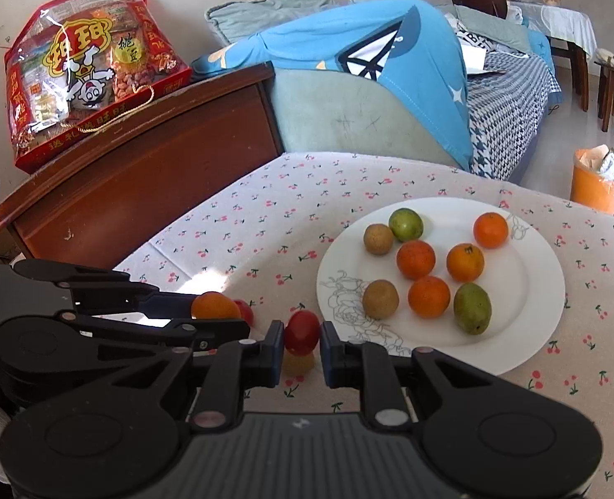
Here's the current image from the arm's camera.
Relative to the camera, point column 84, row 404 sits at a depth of 0.05 m.
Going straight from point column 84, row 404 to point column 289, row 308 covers 0.21 m.
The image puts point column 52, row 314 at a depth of 0.11 m.
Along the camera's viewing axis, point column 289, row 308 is 0.25 m out.
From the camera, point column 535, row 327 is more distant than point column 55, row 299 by 0.04 m.
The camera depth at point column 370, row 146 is 0.42 m.
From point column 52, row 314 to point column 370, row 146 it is 0.42 m.
